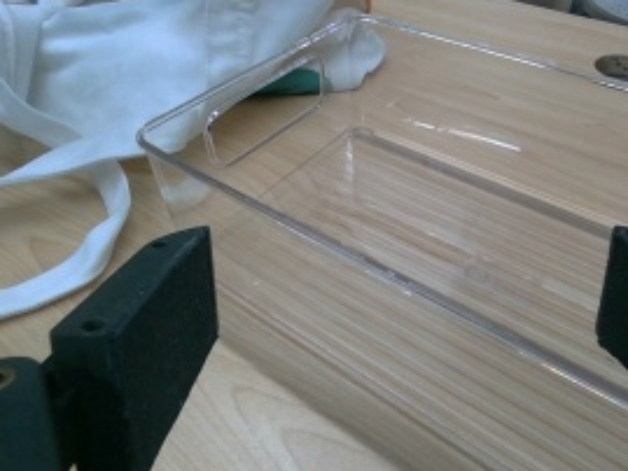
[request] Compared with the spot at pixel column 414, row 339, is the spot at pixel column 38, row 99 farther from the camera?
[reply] Yep
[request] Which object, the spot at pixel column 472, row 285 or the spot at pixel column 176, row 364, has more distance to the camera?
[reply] The spot at pixel column 472, row 285
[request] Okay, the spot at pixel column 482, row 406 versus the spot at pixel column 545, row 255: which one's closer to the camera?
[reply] The spot at pixel column 482, row 406
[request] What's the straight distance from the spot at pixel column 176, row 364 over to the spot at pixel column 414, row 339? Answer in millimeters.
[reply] Approx. 151 mm
